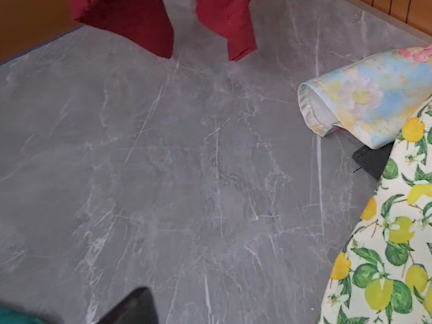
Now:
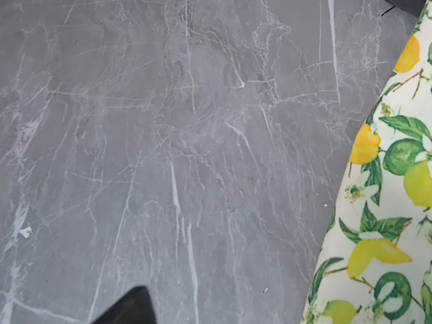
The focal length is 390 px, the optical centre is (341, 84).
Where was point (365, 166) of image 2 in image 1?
[341, 281]
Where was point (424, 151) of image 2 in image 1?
[378, 272]
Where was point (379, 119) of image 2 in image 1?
[351, 249]
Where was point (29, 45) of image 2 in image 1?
[97, 178]
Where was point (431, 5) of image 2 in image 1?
[384, 180]
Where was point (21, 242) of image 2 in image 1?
out of view
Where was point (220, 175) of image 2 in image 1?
[240, 285]
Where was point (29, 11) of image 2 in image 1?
[97, 150]
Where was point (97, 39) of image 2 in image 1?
[150, 177]
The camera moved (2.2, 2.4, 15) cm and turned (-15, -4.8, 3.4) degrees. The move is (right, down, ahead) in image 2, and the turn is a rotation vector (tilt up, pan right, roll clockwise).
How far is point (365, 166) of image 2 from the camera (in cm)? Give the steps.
In image 1: (341, 281)
Lens distortion: small, but non-square pixels can throw off triangulation
Depth by eye ≈ 21.2 cm
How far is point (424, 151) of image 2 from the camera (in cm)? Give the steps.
In image 1: (378, 272)
Lens distortion: small, but non-square pixels can throw off triangulation
Depth by eye ≈ 20.7 cm
